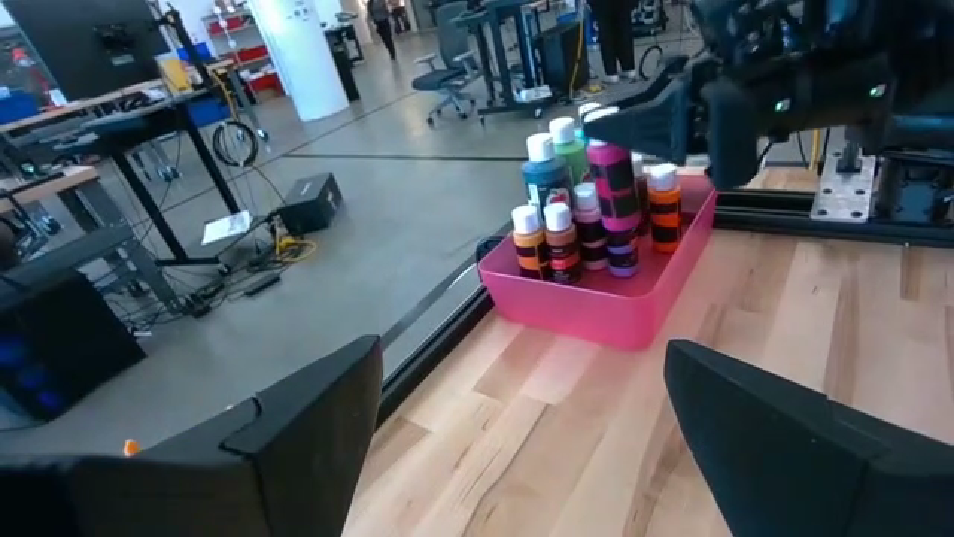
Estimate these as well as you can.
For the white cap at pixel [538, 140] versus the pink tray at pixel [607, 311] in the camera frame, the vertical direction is up.
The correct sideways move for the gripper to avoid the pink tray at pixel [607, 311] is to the left.
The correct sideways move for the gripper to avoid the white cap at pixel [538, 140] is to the left.
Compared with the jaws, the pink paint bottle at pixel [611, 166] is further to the right in the image.
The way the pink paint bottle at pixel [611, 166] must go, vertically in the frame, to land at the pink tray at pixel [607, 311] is down.
